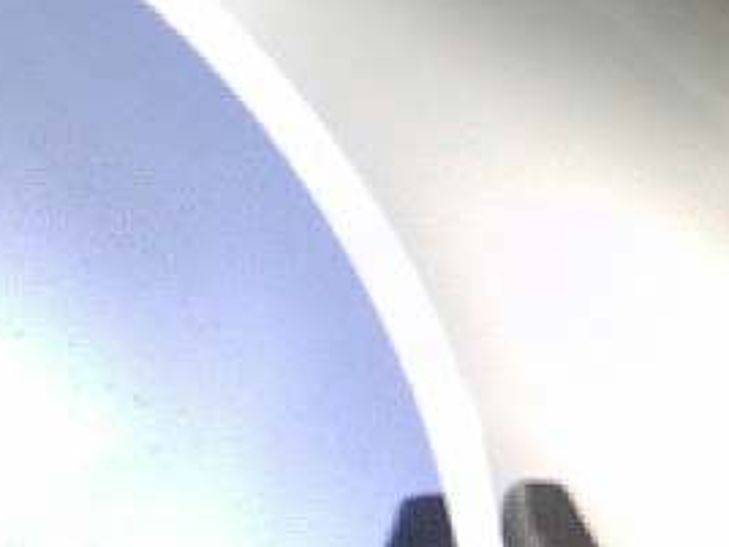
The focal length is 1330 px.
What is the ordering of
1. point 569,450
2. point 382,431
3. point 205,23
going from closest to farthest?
point 205,23, point 382,431, point 569,450

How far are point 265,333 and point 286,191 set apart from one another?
28 millimetres

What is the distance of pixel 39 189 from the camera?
0.537 ft

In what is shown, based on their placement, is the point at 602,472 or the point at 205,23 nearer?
the point at 205,23

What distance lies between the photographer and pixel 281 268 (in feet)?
0.45

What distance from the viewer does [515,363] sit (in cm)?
27.0

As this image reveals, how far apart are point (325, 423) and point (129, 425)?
3.3cm

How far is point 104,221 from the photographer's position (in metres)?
0.16

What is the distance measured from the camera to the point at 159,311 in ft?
0.53

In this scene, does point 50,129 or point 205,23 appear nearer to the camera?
point 205,23

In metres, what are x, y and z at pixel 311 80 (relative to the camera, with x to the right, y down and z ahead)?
(-0.011, -0.041, 0.285)

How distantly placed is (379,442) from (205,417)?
0.089 feet

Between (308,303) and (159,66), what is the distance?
2.8 cm

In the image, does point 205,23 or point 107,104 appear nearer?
point 205,23

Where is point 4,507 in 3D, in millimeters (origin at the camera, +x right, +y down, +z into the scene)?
(-46, 30, 180)

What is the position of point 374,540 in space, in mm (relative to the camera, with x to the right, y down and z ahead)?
(1, 29, 146)

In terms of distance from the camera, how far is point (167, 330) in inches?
6.42

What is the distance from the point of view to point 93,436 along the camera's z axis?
17.4 centimetres

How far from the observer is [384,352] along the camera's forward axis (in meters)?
0.14

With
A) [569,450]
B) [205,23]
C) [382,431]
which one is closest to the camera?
[205,23]

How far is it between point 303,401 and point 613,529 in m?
0.14

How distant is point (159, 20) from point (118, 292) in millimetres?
52

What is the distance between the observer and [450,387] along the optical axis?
0.13m
